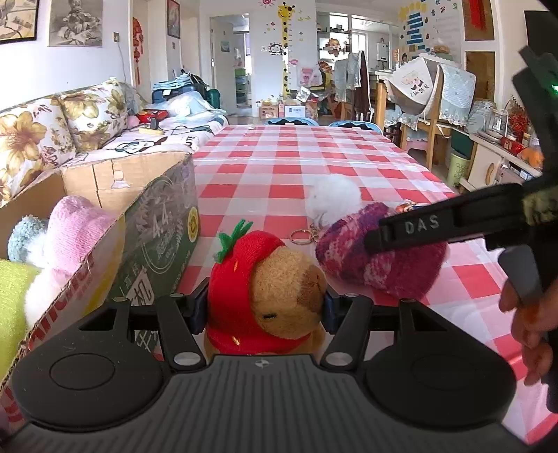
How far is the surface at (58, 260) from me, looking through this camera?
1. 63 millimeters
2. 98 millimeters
2
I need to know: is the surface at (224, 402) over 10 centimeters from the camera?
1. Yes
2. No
2
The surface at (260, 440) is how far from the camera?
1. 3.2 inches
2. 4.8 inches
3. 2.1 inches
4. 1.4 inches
4
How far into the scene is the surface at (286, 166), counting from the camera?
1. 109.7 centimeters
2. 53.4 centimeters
2
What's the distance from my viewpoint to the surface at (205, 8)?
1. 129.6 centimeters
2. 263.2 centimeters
2
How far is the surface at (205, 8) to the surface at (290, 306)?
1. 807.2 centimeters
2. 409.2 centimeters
2
